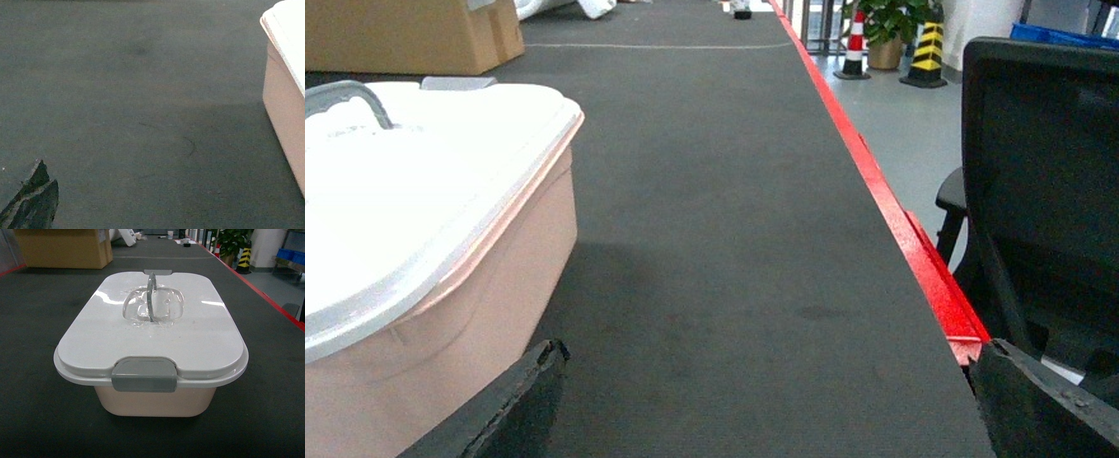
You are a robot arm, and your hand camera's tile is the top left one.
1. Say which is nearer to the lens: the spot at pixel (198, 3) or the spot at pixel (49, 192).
the spot at pixel (49, 192)
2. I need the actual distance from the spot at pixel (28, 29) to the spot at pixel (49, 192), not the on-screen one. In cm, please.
approx. 81.5 cm
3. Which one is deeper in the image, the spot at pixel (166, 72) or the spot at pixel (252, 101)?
the spot at pixel (166, 72)
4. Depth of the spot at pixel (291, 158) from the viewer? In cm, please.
approx. 38.2 cm
